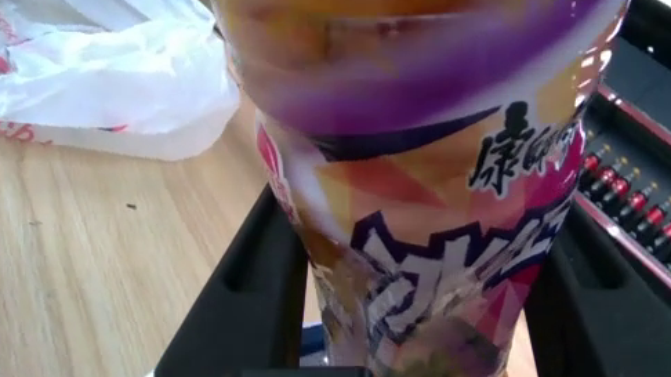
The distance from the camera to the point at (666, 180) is 71.8 in.
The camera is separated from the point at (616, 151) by 77.3 in.
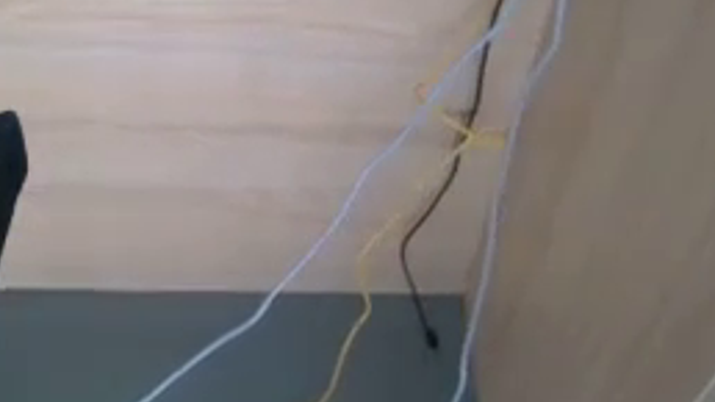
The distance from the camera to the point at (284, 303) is 45.2 in.
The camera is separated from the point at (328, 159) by 38.8 in.
